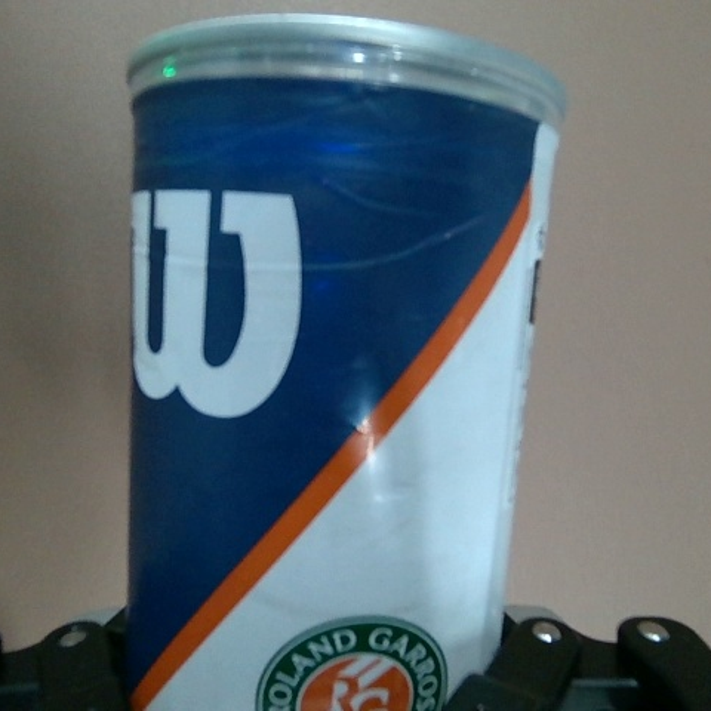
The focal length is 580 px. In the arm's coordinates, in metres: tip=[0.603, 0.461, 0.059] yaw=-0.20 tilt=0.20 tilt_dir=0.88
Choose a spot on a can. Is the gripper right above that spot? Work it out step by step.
Can: pixel (341, 181)
Where the gripper would land: (318, 566)
Offset right in the image ≈ 0.001 m
Offset up in the image ≈ 0.077 m
Image right, in the arm's axes = (cos(yaw), sin(yaw)) = (cos(-0.20), sin(-0.20)) = (0.980, -0.199)
Image up, in the arm's axes = (-sin(yaw), cos(yaw)) = (0.199, 0.980)
Move = offset right × image right + offset up × image up = 0.001 × (0.980, -0.199) + 0.077 × (0.199, 0.980) = (0.016, 0.075) m
Goal = tip + move = (0.603, 0.461) + (0.016, 0.075) = (0.619, 0.536) m
Distance to move = √(0.016² + 0.075²) = 0.077 m
Lined up (within 0.02 m)? 0.077 ≥ 0.02, so no
